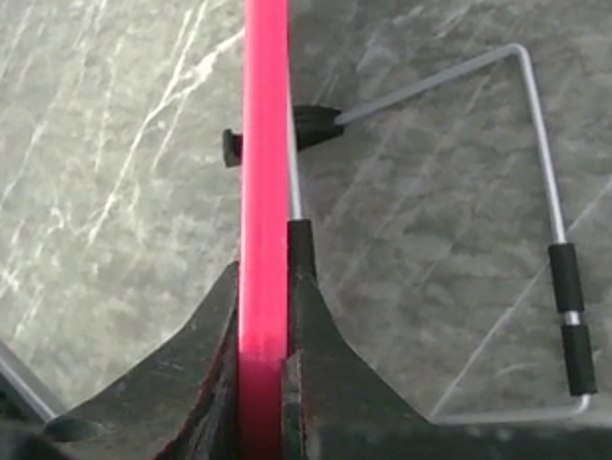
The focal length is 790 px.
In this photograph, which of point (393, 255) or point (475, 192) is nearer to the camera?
point (475, 192)

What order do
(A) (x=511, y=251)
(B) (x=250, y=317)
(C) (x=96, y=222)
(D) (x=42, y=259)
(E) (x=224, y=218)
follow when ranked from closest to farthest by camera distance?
(B) (x=250, y=317) < (A) (x=511, y=251) < (E) (x=224, y=218) < (C) (x=96, y=222) < (D) (x=42, y=259)

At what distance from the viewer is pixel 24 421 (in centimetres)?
59.9

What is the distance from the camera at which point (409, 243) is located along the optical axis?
36.6 centimetres

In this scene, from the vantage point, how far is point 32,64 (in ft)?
2.17

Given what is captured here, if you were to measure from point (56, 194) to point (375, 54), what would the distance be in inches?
12.73

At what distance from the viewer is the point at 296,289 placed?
0.13 meters

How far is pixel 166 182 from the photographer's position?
506mm

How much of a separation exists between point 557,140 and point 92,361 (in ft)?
1.20

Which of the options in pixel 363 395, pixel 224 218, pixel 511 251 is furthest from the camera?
pixel 224 218

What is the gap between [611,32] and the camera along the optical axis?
30.5 centimetres

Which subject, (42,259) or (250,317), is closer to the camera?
(250,317)

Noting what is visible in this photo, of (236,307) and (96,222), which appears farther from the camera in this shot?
(96,222)

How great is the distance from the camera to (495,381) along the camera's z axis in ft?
1.08

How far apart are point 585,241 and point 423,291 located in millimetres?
79

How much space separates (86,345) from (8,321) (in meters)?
0.13

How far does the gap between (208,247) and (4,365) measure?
0.27 metres

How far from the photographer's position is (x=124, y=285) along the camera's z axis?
0.53 metres

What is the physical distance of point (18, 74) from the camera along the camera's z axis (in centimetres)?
67.7

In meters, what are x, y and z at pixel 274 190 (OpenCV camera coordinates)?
(-0.005, -0.006, 0.110)

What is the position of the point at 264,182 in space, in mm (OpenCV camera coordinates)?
(-6, -7, 110)

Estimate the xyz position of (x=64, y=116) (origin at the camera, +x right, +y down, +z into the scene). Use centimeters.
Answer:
(-19.1, -9.0, 61.3)
